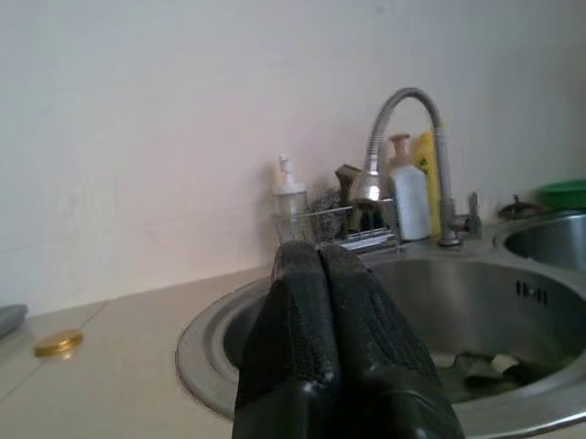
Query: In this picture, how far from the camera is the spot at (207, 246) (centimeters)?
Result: around 63.4 cm
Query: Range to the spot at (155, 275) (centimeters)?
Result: around 62.1 cm
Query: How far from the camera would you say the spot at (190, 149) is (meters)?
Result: around 0.615 m
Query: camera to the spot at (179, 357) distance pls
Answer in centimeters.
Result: around 35.8 cm
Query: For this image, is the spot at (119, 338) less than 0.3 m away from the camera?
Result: no
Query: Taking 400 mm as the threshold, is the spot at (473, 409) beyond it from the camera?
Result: no
